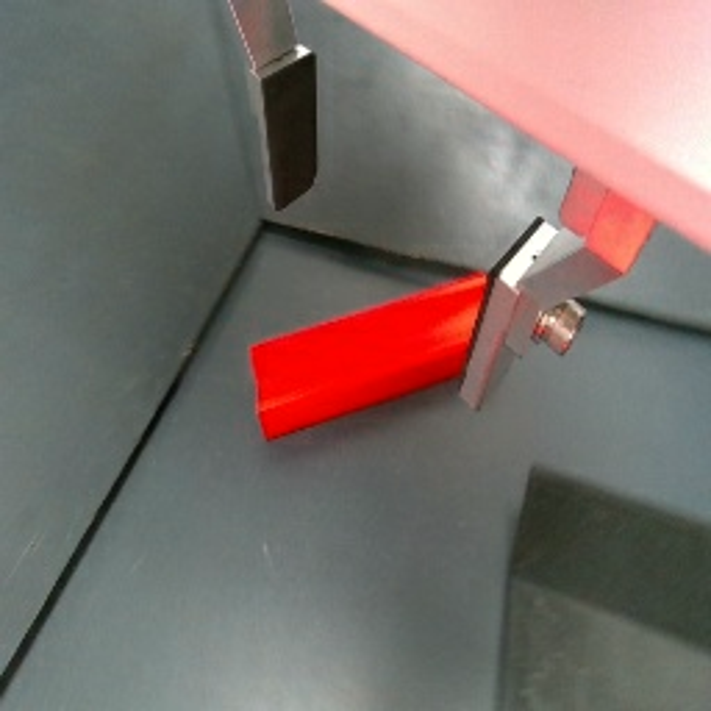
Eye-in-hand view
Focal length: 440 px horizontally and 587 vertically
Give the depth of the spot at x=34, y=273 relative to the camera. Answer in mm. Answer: It's about 225 mm away.
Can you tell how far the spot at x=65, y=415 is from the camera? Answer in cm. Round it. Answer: Estimated at 22 cm.
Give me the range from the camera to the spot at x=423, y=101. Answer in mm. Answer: It's roughly 297 mm from the lens.
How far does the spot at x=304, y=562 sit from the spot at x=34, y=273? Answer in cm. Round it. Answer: I get 18 cm.
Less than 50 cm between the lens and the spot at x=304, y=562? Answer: yes
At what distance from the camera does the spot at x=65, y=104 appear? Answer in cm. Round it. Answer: Estimated at 25 cm.
